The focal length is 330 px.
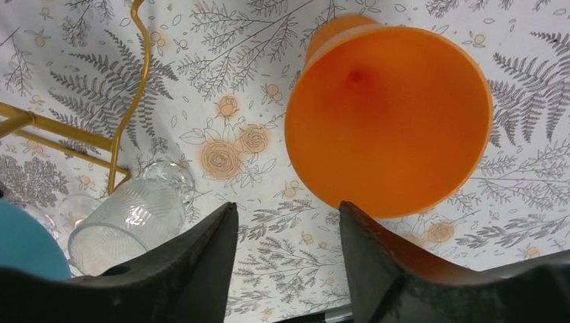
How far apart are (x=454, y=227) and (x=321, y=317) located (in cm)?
20.0

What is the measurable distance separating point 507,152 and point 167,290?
337 mm

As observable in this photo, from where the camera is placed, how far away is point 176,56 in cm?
29.4

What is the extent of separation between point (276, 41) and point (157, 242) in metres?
0.188

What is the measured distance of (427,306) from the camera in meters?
0.051

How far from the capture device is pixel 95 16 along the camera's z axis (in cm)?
28.5

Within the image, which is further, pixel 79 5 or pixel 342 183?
pixel 79 5

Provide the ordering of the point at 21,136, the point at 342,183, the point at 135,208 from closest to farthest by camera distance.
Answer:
the point at 342,183 → the point at 135,208 → the point at 21,136

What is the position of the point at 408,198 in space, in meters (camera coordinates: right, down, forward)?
(0.057, 0.017, 0.152)

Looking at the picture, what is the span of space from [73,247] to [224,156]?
147 mm

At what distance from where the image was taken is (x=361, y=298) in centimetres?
10.2

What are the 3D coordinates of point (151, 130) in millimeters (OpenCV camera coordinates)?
(-130, -30, 326)

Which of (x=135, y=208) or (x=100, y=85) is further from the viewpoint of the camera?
(x=100, y=85)

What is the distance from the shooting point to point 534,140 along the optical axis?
0.983ft

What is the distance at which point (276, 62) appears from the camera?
0.949 feet

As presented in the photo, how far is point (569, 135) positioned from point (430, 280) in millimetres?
332

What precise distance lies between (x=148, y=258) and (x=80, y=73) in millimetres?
288

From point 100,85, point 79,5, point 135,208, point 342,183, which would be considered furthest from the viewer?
point 100,85

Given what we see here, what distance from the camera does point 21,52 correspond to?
303 mm

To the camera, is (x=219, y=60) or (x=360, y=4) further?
(x=219, y=60)

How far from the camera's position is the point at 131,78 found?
30.5 cm

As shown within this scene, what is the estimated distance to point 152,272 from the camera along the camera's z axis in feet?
0.239

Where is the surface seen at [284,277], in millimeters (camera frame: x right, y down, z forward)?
(0, 140, 396)
